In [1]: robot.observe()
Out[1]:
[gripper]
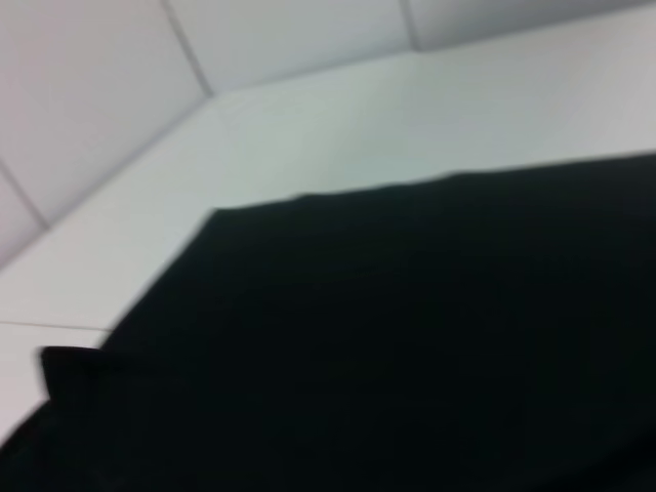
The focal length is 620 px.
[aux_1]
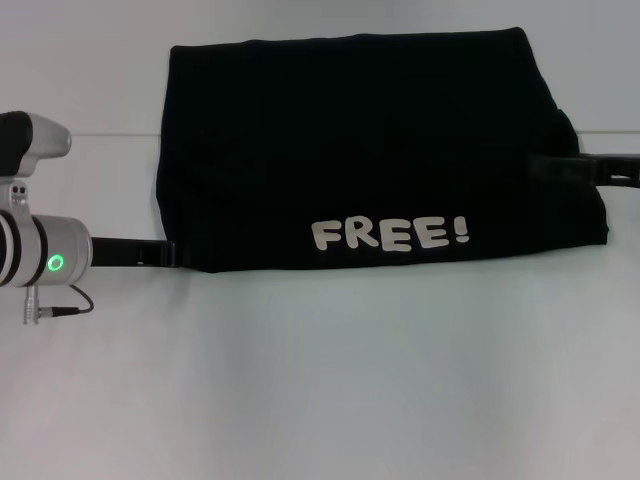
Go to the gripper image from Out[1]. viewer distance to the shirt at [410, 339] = 41.6 centimeters
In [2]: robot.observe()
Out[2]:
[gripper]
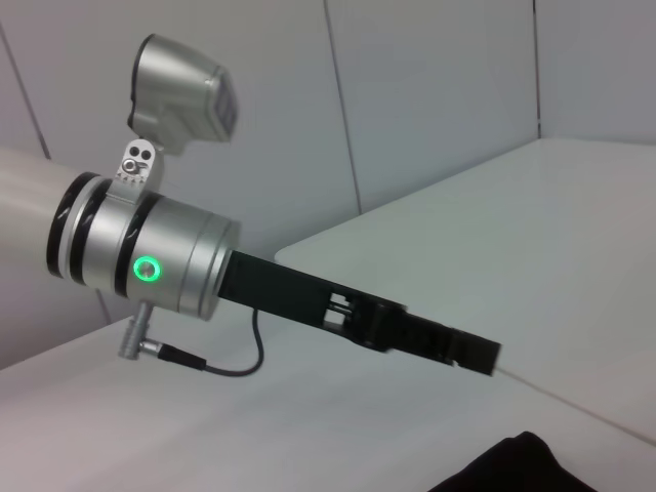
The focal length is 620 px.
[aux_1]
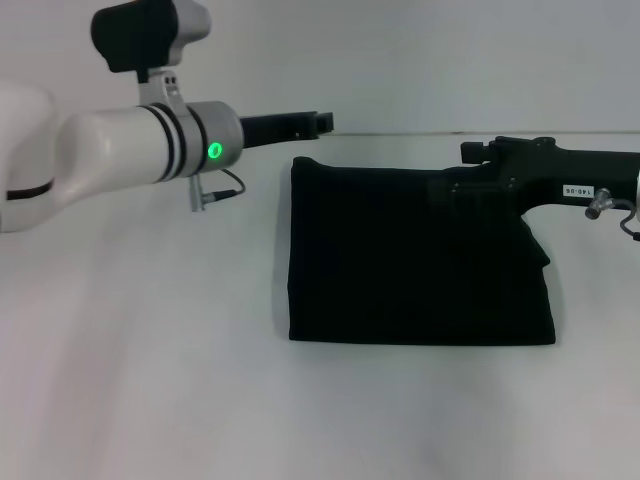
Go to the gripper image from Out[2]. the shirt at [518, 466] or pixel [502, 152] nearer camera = the shirt at [518, 466]
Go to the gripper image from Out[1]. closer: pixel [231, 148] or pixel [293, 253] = pixel [293, 253]
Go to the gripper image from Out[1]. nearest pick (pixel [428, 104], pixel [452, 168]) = pixel [452, 168]
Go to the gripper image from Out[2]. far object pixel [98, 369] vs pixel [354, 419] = pixel [98, 369]
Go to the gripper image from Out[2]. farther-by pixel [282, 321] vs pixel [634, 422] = 23.8 centimeters
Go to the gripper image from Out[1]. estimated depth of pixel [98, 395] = 49.7 centimeters
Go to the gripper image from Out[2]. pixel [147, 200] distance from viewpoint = 32.4 centimeters
